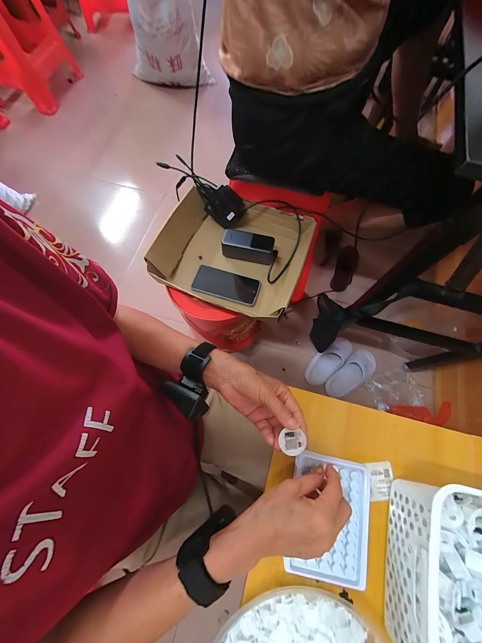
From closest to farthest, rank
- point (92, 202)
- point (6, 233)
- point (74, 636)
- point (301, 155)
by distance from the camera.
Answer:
1. point (6, 233)
2. point (74, 636)
3. point (301, 155)
4. point (92, 202)

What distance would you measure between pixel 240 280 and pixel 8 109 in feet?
4.933

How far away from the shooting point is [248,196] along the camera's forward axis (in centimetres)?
65.1

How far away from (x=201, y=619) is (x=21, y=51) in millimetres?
2059

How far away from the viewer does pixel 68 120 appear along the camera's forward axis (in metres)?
1.372

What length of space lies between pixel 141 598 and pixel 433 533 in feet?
0.969

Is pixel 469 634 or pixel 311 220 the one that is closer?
pixel 469 634

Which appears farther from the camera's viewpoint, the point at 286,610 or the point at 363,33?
the point at 363,33

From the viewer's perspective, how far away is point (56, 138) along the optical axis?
1.335 metres

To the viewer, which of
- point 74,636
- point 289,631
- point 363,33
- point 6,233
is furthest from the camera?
point 363,33

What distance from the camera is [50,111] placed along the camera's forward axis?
1222mm

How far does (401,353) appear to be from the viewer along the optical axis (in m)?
0.906

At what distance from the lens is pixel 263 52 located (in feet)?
1.212

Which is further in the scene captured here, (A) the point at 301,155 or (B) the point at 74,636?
(A) the point at 301,155

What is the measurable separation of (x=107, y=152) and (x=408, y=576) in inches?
75.75

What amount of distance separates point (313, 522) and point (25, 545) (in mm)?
228

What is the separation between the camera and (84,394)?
0.202 meters

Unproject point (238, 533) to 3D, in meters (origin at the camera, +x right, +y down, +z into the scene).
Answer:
(-0.001, 0.215, 0.240)

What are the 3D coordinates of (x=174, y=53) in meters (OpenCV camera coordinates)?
(-0.274, -1.124, 1.102)

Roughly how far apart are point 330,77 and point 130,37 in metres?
1.394

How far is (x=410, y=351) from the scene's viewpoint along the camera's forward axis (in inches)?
33.49

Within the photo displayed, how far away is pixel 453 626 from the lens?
0.225 metres

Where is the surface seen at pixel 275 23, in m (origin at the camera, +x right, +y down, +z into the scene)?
(0.050, -0.407, 0.353)
